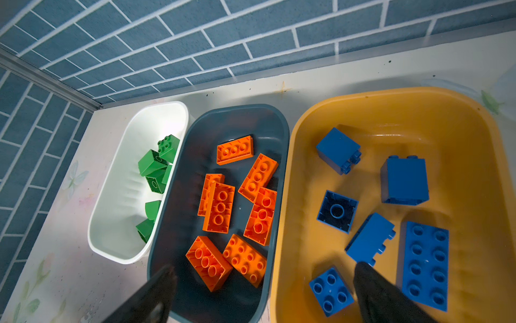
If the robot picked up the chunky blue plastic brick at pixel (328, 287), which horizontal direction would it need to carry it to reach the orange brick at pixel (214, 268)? left
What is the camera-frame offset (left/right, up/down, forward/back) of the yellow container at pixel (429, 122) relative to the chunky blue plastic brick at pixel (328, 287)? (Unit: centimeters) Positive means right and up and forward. (10.7, 15.9, 0.4)
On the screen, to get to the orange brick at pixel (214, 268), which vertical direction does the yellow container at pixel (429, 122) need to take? down
